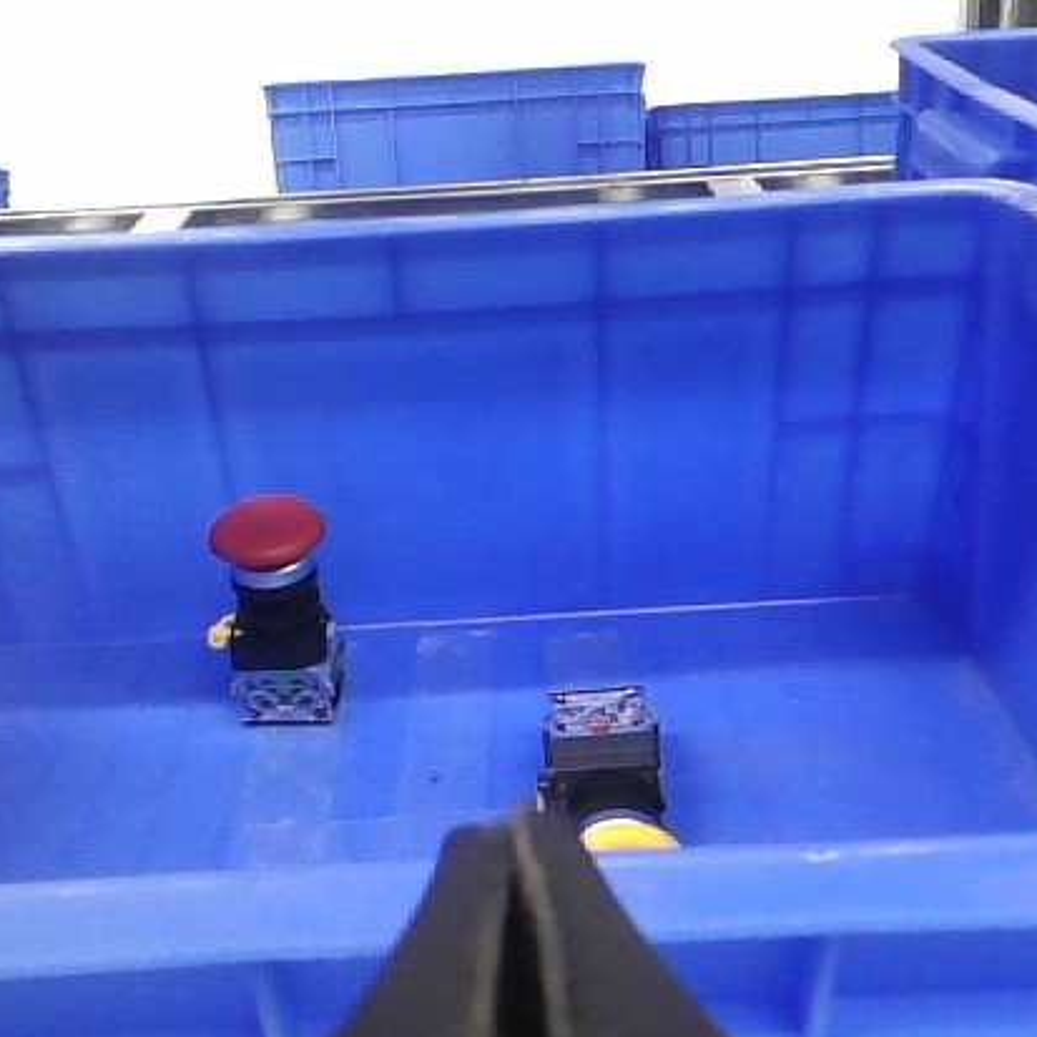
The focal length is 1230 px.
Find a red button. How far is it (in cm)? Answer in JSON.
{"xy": [264, 533], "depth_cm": 38.9}
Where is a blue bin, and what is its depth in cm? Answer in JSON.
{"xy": [543, 119], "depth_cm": 105.4}
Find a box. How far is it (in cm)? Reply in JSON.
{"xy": [802, 126], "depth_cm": 116.8}
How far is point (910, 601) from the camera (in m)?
0.46
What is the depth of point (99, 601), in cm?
45.5
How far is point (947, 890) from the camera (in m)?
0.14
